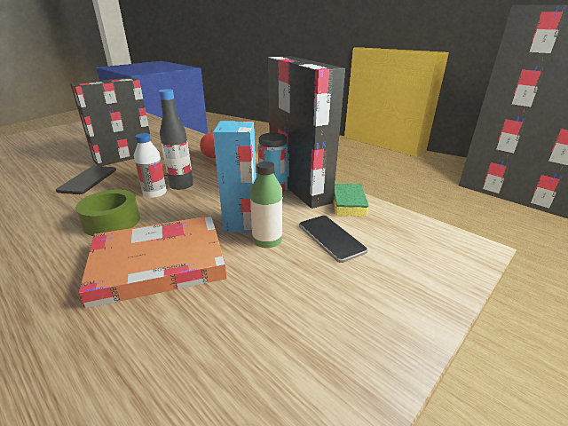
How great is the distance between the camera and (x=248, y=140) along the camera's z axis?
1.928 feet

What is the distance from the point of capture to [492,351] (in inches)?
45.80

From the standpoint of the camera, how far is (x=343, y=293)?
1.772 ft

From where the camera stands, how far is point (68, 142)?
1.144 metres

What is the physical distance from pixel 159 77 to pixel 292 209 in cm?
157.4

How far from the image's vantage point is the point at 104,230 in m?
0.664

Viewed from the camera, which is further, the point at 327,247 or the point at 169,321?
the point at 327,247

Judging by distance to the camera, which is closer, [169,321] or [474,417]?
[169,321]

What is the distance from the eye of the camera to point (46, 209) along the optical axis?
30.03 inches

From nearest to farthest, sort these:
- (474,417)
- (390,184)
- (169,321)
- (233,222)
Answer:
(169,321)
(233,222)
(474,417)
(390,184)

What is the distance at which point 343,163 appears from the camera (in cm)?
258.7

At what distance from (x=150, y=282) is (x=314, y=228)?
0.321m

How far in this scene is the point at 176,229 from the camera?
0.636m

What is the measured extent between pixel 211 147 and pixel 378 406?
790mm

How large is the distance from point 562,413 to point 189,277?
3.802 feet

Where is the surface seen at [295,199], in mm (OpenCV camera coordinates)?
(26, -33, 808)

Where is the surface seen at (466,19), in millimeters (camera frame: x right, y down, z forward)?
(1246, -1325, 2326)
